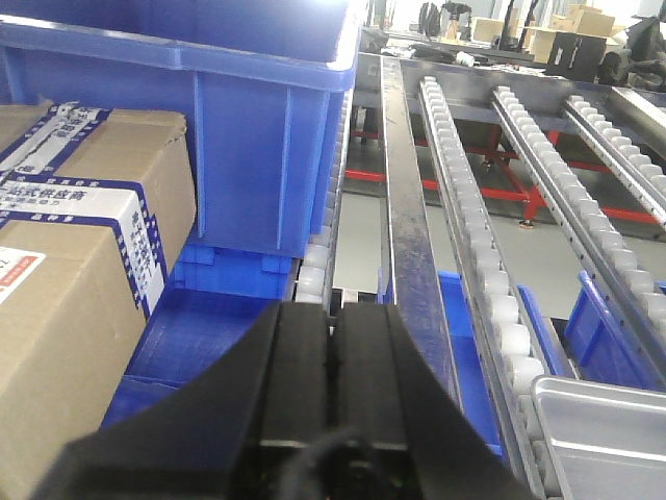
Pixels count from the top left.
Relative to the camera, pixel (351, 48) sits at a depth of 37.5cm.
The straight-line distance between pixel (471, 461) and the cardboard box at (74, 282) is 22.1cm.
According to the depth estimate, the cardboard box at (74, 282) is 24.3cm from the camera.
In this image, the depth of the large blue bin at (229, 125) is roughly 37.2cm.
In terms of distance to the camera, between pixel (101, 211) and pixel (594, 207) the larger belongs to pixel (594, 207).
